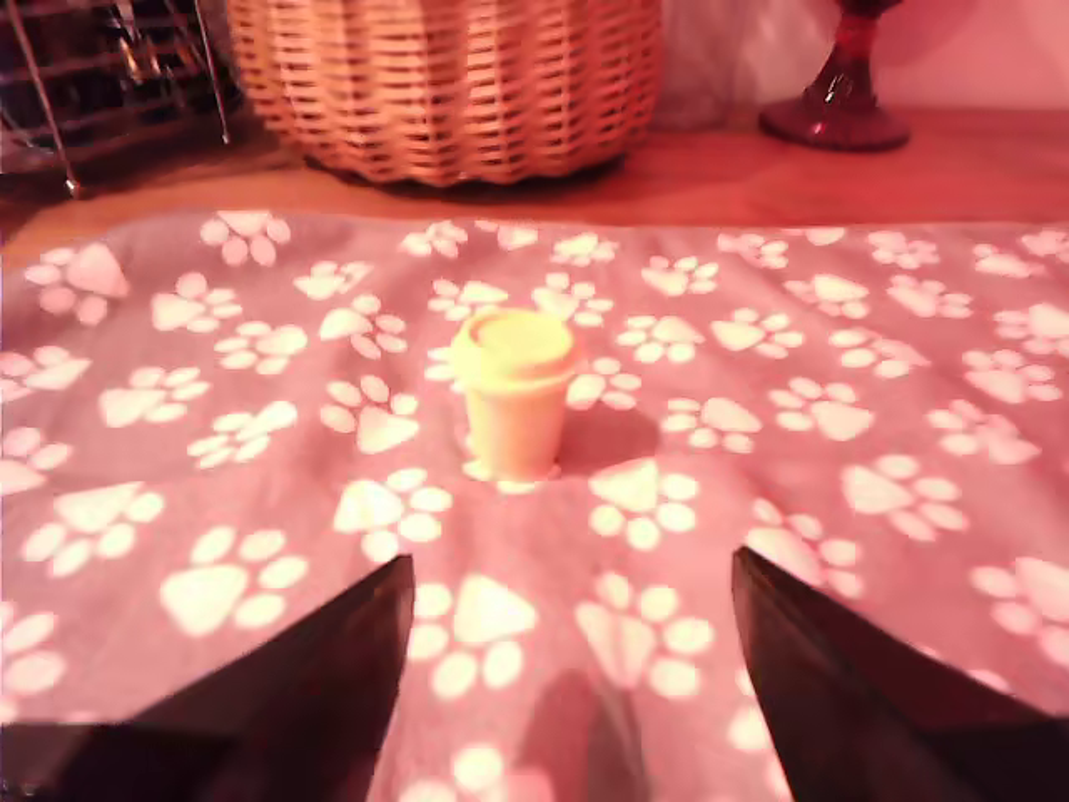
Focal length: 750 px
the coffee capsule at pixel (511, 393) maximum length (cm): 5
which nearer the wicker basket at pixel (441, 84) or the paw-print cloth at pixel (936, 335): paw-print cloth
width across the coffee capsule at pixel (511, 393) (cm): 3
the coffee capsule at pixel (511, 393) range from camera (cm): 19
